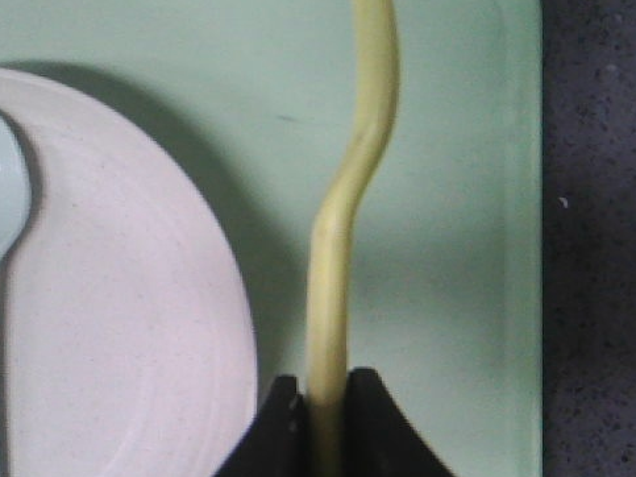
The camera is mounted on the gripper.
Pixel (182, 273) lies at roughly 8.7 inches from the camera.
The distance from the camera to pixel (117, 236) is 8.9 inches.
Between pixel (387, 432) and pixel (485, 48), the object deeper in the scene is pixel (485, 48).
The camera sees pixel (171, 95) at a depth of 9.1 inches.
The 3D distance between pixel (389, 337) and pixel (387, 432) comes to 5.1 inches.
The distance between the lens and pixel (614, 169) is 8.5 inches.
By my estimate, pixel (389, 337) is 8.6 inches from the camera.
